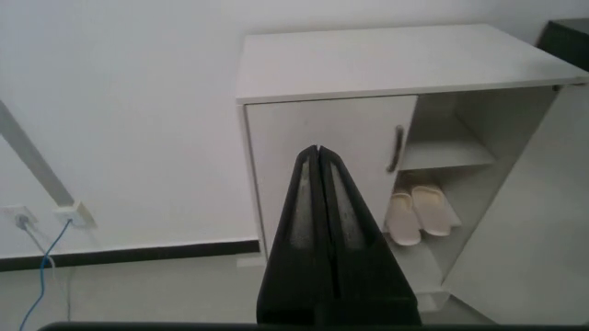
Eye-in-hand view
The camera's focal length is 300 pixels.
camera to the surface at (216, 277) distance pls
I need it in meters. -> Close to 1.05 m.
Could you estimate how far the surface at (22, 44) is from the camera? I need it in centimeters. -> Roughly 62 cm from the viewpoint.
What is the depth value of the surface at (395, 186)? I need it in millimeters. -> About 832 mm.
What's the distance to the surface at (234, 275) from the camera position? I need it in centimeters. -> Maybe 106 cm.
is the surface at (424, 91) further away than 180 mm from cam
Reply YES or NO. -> YES
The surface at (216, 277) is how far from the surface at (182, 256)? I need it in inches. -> They're about 6 in apart.
